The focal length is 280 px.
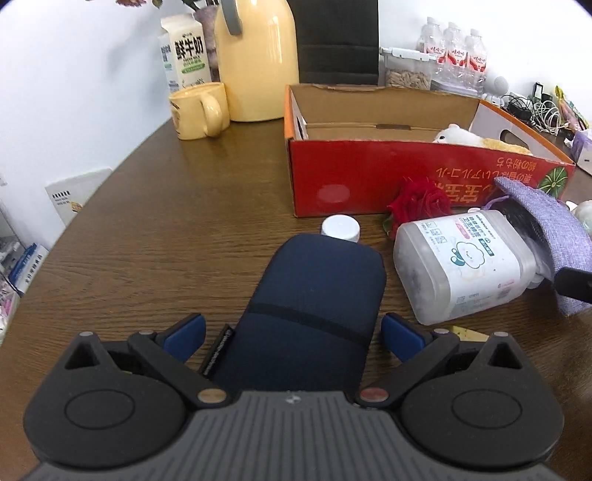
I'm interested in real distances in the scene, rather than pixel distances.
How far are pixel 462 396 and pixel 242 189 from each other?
0.26m

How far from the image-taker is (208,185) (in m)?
0.29

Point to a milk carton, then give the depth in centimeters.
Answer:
(185,56), 40.0 centimeters

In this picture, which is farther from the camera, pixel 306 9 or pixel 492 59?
pixel 492 59

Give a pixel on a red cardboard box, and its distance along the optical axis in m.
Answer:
(407, 178), 0.198 m

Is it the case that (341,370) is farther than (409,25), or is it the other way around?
(409,25)

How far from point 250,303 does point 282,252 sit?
40mm

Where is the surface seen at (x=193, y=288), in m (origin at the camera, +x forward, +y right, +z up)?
(0.185, -0.071, -0.029)

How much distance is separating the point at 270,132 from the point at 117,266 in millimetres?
285

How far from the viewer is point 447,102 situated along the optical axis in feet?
1.13

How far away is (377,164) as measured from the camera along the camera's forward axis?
0.19 meters

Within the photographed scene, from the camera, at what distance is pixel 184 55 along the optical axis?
397 mm

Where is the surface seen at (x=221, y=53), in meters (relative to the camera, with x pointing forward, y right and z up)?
(0.356, -0.119, 0.315)

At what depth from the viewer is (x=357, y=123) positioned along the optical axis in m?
0.38

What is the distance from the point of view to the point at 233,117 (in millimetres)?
431

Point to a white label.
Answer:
(463, 270)

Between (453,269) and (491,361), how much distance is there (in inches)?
2.68

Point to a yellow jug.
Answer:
[255, 56]

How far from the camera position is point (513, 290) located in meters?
0.13

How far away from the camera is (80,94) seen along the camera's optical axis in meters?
0.56

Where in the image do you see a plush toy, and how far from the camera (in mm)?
(459, 135), 248 mm

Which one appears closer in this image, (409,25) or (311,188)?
(311,188)

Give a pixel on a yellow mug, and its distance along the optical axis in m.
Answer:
(198,109), 0.359 m
